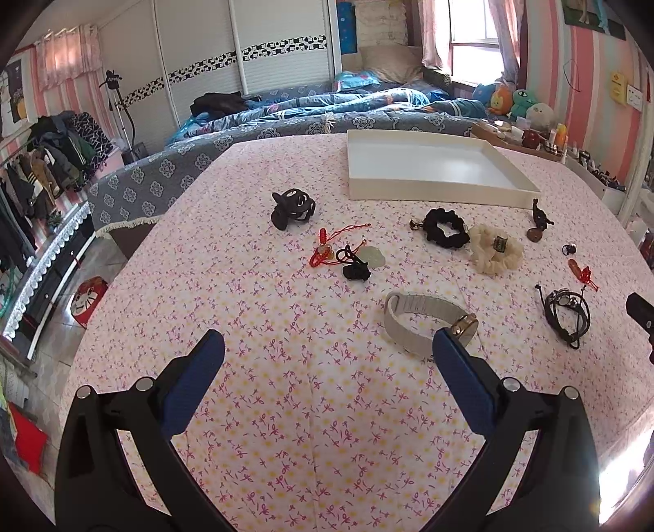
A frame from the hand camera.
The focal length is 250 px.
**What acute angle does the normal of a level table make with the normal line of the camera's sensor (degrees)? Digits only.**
44

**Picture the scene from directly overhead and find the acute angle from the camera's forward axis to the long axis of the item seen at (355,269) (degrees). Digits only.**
19

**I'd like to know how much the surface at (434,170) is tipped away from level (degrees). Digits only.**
1

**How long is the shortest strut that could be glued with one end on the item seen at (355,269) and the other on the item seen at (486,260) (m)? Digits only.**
0.113

